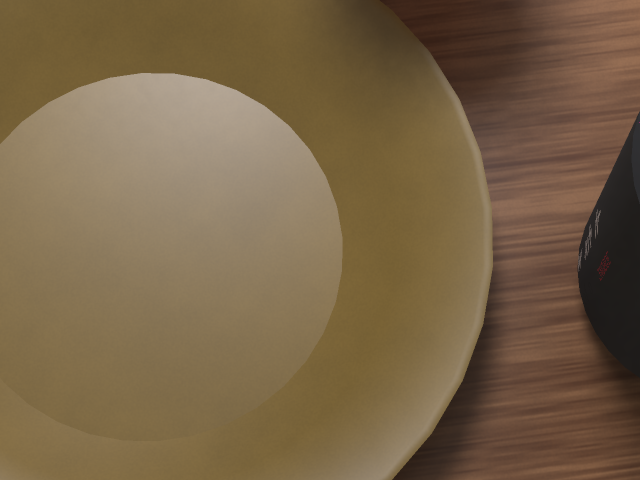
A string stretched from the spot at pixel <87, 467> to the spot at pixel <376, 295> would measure 0.103 m.
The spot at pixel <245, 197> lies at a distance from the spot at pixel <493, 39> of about 0.099 m.
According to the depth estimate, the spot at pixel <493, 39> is 0.583 m from the camera.
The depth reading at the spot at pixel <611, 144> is 0.571 m.
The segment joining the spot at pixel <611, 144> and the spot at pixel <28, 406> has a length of 0.203 m.
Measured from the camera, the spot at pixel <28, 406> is 0.539 m away.
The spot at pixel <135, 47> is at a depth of 0.573 m.
